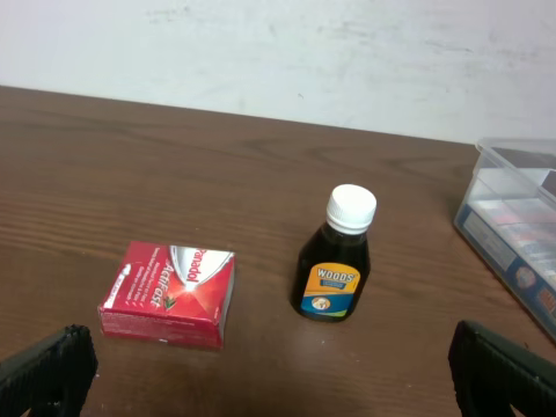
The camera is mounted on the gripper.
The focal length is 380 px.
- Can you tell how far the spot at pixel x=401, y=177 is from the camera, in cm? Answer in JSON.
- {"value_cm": 50.4}
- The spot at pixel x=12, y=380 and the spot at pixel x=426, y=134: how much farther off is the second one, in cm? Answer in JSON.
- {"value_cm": 55.1}
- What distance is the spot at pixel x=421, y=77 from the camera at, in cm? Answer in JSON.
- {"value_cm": 56.1}
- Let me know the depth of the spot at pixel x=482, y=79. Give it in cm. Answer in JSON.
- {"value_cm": 55.9}
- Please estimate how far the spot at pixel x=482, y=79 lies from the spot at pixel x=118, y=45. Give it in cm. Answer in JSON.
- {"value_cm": 53.9}
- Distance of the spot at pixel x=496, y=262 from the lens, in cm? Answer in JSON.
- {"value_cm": 36.7}
